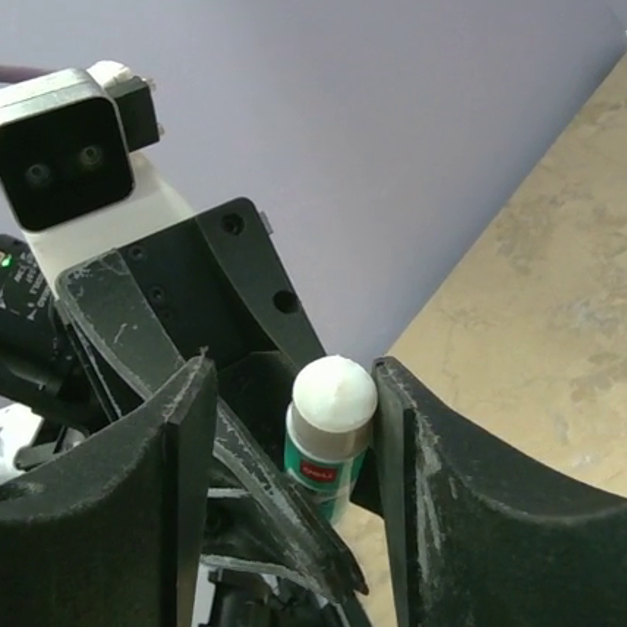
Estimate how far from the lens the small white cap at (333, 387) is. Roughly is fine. 5 inches
